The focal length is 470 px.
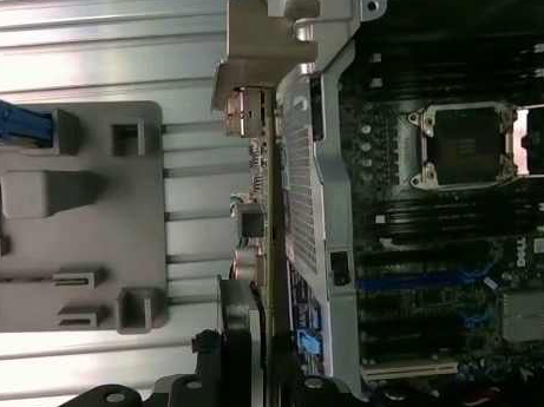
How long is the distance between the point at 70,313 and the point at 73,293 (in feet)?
0.071

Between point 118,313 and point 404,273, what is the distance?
0.254m

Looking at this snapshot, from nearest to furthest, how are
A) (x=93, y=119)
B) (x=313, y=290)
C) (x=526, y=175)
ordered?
(x=313, y=290) → (x=93, y=119) → (x=526, y=175)

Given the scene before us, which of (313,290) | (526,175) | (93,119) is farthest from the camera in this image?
(526,175)

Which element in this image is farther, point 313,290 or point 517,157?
point 517,157

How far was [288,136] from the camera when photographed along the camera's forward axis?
1.190 feet

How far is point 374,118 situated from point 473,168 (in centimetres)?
10.0

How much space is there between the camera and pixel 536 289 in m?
0.445

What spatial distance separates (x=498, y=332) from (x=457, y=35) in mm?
268

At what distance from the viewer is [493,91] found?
42.6 cm

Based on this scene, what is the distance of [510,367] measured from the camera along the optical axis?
0.452 m

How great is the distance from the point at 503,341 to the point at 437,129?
0.679 ft

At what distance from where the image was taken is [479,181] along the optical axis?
43.1 cm

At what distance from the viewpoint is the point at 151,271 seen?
1.371 ft

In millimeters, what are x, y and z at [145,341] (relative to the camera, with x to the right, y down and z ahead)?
(-119, 131, 429)

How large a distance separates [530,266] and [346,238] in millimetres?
265

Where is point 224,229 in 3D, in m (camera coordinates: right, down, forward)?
(-0.044, 0.024, 0.429)

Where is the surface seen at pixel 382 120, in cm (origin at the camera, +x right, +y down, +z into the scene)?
(9.6, -7.2, 41.8)

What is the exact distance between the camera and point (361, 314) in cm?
43.0

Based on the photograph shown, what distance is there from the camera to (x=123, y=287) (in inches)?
16.35

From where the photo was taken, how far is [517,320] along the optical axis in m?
0.441

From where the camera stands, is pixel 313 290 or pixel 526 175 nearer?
pixel 313 290

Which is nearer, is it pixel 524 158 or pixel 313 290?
pixel 313 290
